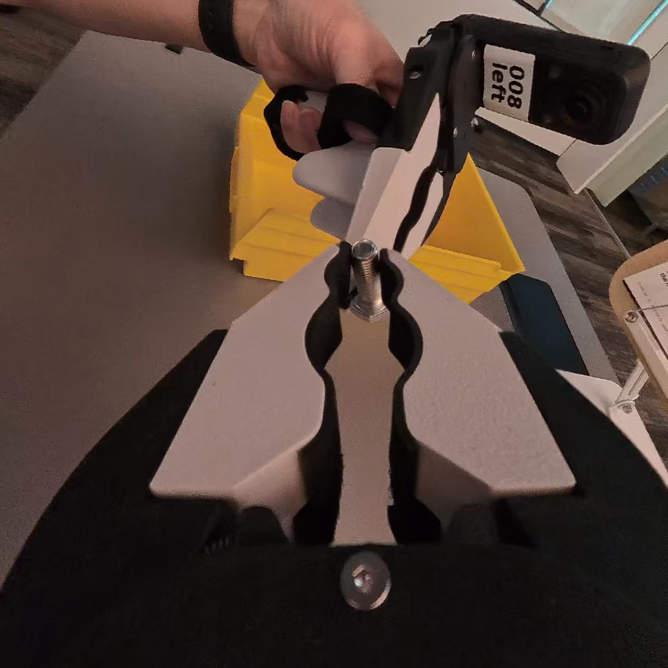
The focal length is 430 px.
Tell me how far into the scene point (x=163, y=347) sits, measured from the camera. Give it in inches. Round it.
14 in.
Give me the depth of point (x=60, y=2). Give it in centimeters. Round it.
29 cm.
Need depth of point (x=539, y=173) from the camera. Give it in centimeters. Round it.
296 cm.
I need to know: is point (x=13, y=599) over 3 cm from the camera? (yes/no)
Yes.
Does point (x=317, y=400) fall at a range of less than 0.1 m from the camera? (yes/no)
Yes.
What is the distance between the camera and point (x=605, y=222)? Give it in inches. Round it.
117 in.
